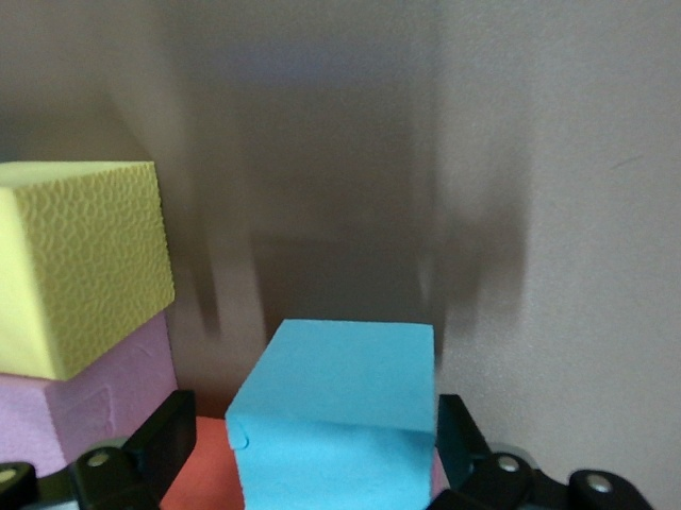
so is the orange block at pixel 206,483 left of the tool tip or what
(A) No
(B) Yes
(B)
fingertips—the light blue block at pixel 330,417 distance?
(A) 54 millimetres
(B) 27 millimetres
(A)
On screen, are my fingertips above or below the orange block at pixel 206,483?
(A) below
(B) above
(B)
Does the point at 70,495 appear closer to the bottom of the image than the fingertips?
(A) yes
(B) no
(A)
